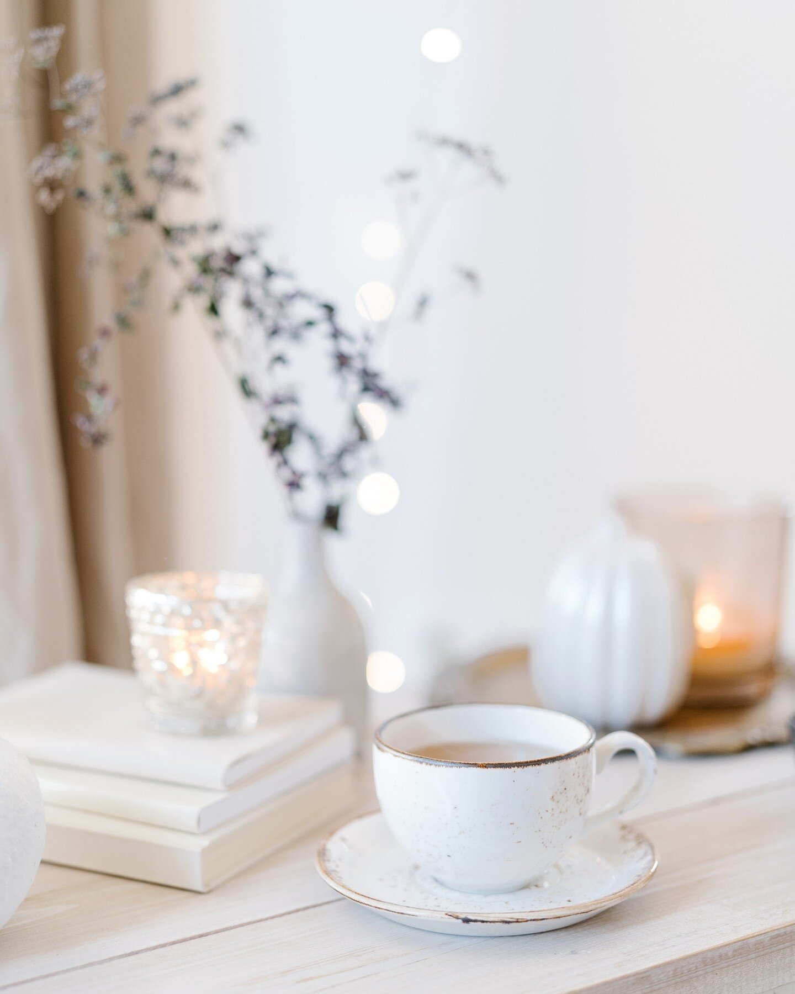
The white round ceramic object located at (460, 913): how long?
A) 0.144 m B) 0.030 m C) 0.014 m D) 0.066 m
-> A
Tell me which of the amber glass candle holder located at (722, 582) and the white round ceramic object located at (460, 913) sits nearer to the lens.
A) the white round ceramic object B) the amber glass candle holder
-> A
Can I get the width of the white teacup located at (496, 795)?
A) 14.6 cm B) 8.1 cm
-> B
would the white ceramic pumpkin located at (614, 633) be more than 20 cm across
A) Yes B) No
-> B
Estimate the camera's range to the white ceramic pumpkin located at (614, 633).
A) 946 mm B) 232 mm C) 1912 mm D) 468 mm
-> A
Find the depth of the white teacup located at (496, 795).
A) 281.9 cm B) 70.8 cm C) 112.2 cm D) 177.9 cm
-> B
